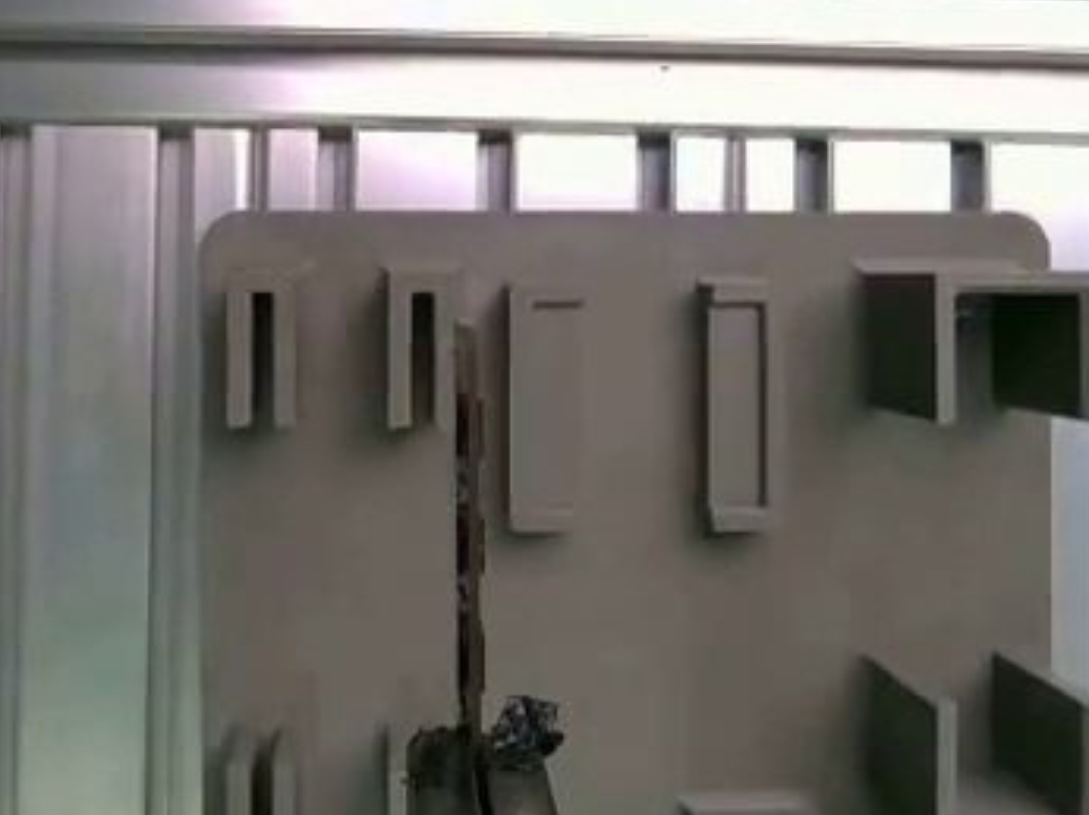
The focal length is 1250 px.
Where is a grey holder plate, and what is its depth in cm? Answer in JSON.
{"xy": [769, 523], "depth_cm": 29.0}
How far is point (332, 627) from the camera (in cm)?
30.0
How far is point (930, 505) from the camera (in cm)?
30.2
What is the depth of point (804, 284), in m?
0.303
